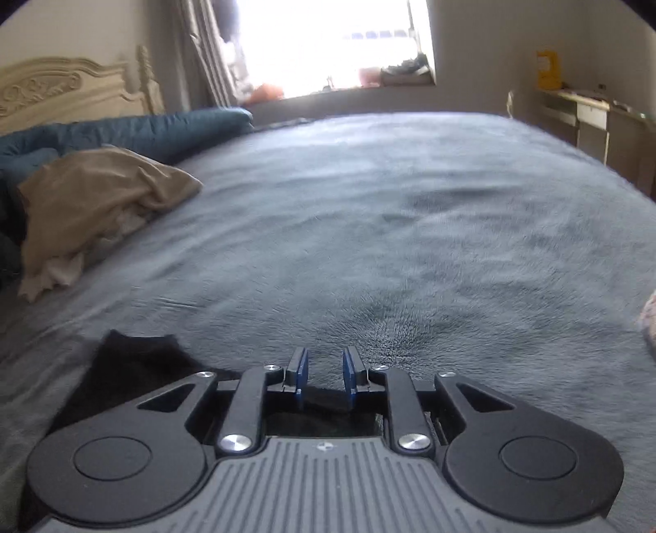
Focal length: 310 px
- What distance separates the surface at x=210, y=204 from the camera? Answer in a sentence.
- The z-distance from the camera to the surface at x=210, y=204 is 50.6cm.
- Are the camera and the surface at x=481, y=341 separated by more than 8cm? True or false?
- true
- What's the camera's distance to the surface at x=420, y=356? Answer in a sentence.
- The depth at the surface at x=420, y=356 is 18.4cm.
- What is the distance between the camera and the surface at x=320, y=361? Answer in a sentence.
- From where the picture was taken, the surface at x=320, y=361 is about 19.4cm away.
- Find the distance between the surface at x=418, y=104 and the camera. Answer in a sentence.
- The surface at x=418, y=104 has a depth from the camera of 168.4cm.
